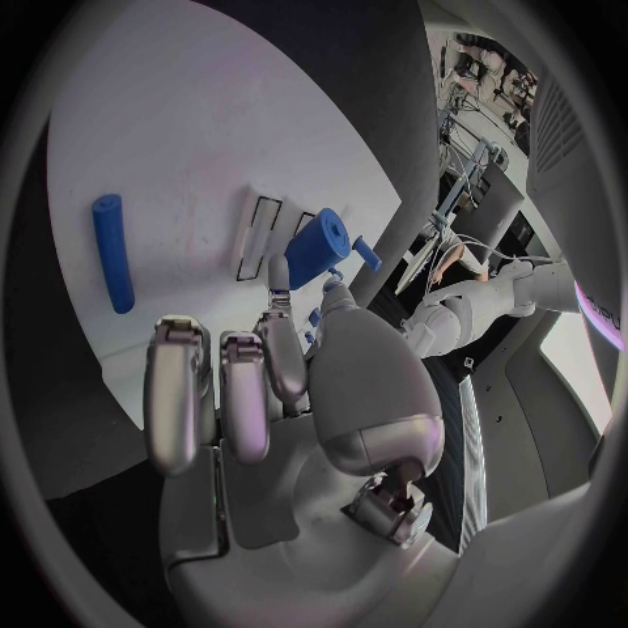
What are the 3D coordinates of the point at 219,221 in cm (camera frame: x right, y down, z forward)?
(-5.7, -4.7, 9.7)

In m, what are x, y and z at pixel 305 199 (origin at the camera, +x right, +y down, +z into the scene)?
(-0.003, -0.076, 0.134)

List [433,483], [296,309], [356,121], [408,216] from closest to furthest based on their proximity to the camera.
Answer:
[356,121] → [296,309] → [408,216] → [433,483]

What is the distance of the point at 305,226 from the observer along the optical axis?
0.119 m

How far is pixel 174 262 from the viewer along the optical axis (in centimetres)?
9.0

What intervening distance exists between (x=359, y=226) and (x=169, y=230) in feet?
0.706

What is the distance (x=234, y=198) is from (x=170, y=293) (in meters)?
0.069

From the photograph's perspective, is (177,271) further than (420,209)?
No

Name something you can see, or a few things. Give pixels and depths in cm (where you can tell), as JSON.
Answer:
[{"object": "blue rod", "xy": [111, 253]}, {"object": "short blue cylinder", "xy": [321, 249], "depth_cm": 11.1}]

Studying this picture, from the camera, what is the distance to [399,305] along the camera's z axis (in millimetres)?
2381

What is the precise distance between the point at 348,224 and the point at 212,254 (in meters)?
0.156

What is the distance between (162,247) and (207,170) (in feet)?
0.144

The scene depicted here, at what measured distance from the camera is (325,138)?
105 millimetres

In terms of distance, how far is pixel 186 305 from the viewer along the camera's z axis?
0.116m

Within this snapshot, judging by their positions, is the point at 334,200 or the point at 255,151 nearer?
the point at 255,151

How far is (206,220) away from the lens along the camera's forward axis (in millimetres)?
90

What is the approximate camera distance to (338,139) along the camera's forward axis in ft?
0.368

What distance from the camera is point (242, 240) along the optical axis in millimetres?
110
